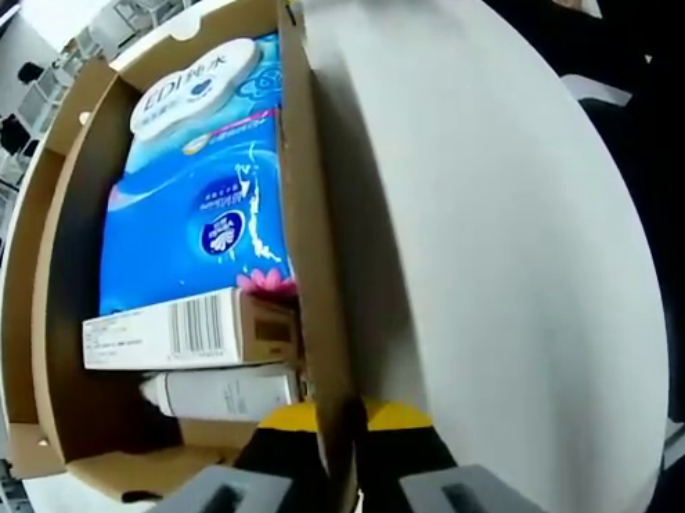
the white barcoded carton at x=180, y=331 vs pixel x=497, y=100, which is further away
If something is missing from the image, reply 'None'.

pixel x=497, y=100

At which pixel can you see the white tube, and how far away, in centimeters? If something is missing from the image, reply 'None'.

x=222, y=390, 12.6 centimetres

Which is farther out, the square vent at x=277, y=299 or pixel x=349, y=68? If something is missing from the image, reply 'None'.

None

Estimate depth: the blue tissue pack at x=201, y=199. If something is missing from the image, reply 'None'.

approximately 12.3 centimetres

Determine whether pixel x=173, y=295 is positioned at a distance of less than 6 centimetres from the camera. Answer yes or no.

no

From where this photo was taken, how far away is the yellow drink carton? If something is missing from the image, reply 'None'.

None

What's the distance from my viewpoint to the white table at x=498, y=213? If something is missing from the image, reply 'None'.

approximately 15.5 centimetres

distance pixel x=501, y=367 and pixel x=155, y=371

approximately 19.8 centimetres

